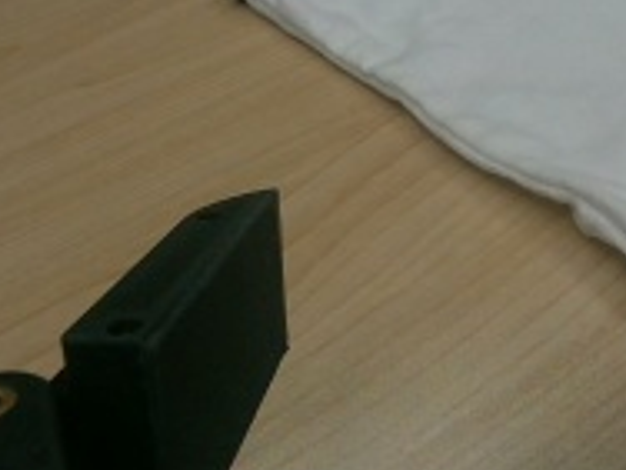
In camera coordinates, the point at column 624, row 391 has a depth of 0.123 m.
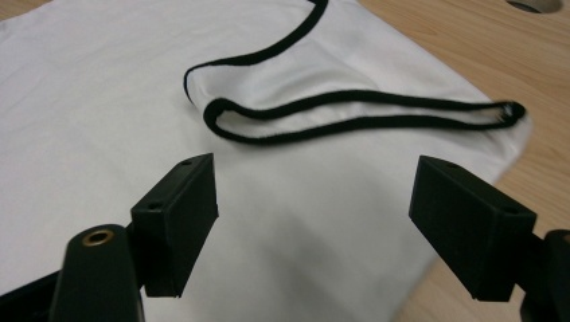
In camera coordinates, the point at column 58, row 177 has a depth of 0.153 m.
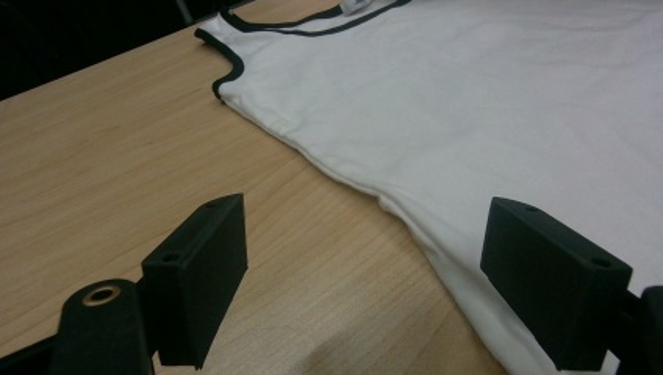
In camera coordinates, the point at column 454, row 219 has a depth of 0.141 m.
